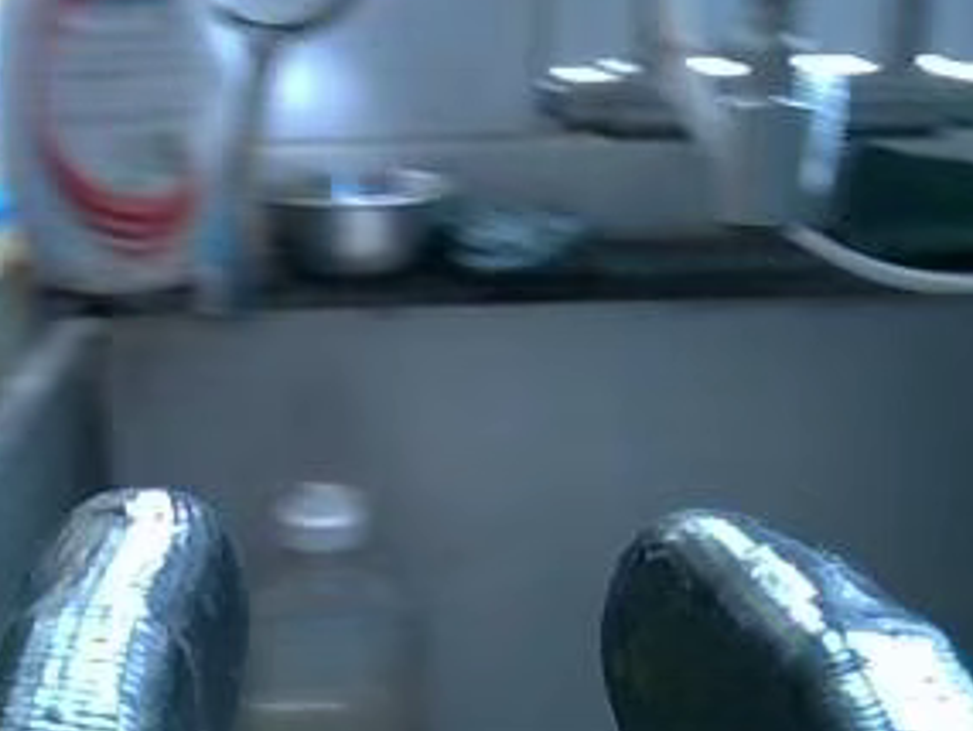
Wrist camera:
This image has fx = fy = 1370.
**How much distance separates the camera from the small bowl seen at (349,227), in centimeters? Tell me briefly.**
Looking through the camera, the small bowl seen at (349,227) is about 54.3 cm away.

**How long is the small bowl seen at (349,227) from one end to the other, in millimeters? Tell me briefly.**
Taking its longest dimension, the small bowl seen at (349,227) measures about 66 mm.

